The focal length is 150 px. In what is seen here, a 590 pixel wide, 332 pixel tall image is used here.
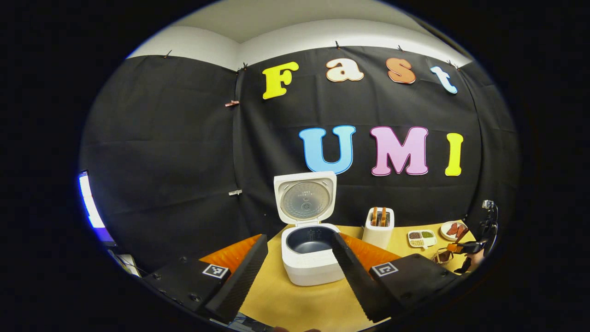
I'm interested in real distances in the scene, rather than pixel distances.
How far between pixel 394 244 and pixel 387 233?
18.0 cm

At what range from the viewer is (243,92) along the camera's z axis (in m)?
0.966

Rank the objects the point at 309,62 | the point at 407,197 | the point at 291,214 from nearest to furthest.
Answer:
1. the point at 291,214
2. the point at 407,197
3. the point at 309,62

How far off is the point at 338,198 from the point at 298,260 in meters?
0.533

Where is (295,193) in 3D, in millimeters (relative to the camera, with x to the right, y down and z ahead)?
(-1, 107, 542)

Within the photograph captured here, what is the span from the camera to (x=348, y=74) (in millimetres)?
685

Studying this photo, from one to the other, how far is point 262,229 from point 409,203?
1.013 metres

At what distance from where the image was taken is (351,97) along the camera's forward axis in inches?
27.99

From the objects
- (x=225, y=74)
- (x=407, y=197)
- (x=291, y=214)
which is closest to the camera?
(x=291, y=214)

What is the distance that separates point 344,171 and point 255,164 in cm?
57.9

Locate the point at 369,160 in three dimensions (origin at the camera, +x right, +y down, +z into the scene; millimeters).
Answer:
(396, -51, 725)

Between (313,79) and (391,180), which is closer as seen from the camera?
(391,180)

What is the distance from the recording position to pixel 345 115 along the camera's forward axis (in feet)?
2.440

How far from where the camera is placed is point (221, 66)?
31.58 inches

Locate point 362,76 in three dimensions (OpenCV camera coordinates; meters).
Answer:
(0.399, -0.628, 0.655)

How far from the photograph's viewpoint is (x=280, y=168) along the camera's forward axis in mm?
915

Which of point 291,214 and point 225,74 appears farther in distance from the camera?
point 225,74

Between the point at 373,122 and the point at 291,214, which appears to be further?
the point at 373,122

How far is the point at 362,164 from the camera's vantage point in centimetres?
74.3

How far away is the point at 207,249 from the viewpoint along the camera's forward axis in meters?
0.680

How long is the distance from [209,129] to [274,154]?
18.41 inches

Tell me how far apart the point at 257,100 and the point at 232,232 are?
108.1cm

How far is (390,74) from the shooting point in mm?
576
